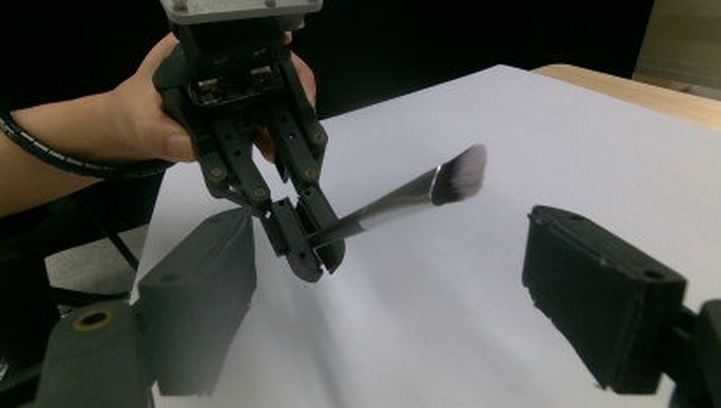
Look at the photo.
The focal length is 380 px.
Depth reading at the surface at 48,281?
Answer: 371 mm
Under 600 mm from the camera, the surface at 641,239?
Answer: Yes
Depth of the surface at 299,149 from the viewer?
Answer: 195 mm
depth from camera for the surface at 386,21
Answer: 974 mm
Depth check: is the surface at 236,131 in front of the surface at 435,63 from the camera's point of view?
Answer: Yes
